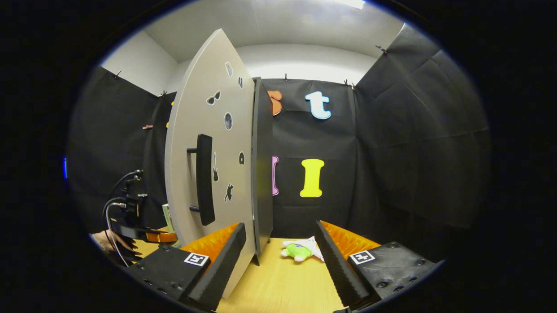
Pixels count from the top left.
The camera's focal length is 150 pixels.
<question>Which is closer: pixel column 189, row 171, pixel column 332, row 215? Use a full sentence.</question>
<answer>In this photo, of pixel column 189, row 171 and pixel column 332, row 215, the one closer to the camera is pixel column 189, row 171.</answer>
<question>Which is closer: pixel column 357, row 156, pixel column 298, row 51? Use a full sentence.</question>
<answer>In this photo, of pixel column 357, row 156 and pixel column 298, row 51, the one closer to the camera is pixel column 357, row 156.</answer>
<question>Tell me if pixel column 273, row 177 is nearer to the camera than 0.6 m. (Y/N)</question>
<answer>N</answer>
<question>For the log: distance between pixel column 332, row 215 and pixel column 189, row 171 in m? Use a full sentence.</question>
<answer>The distance of pixel column 332, row 215 from pixel column 189, row 171 is about 1.029 m.</answer>
<question>Camera distance of pixel column 276, row 235 in m? Use a full sentence.</question>
<answer>The z-distance from the camera to pixel column 276, row 235 is 0.900 m.</answer>
<question>depth from camera for pixel column 330, row 110
[m] Use a full sentence.</question>
<answer>Pixel column 330, row 110 sits 0.970 m from the camera.</answer>
<question>Measure the straight-line distance from pixel column 330, row 110 to pixel column 357, row 156. [m] Use a full sentence.</question>
<answer>Going straight from pixel column 330, row 110 to pixel column 357, row 156 covers 0.433 m.</answer>
